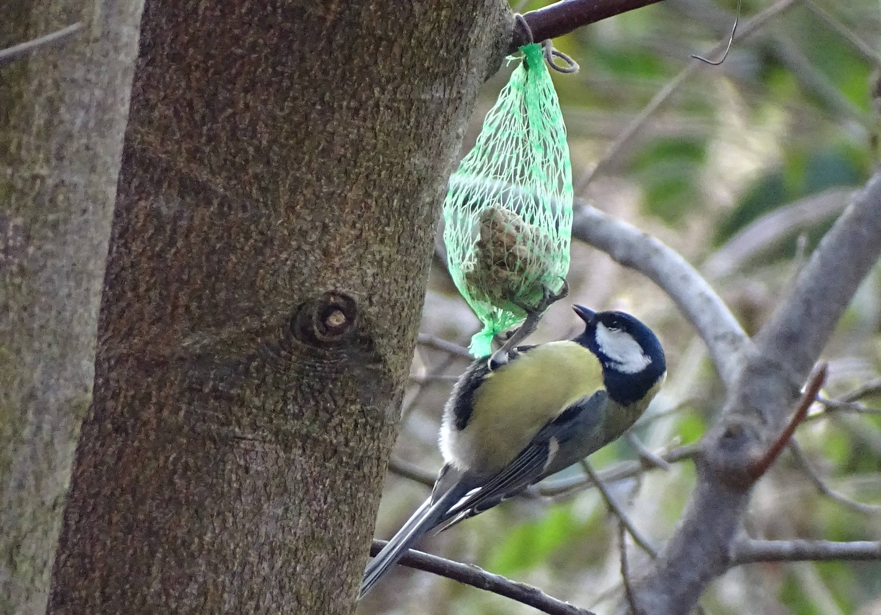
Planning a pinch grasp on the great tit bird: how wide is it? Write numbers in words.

five centimetres

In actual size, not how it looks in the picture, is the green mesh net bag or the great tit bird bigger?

the great tit bird

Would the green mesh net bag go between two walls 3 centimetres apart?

no

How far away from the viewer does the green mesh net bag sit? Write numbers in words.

fifty-three centimetres

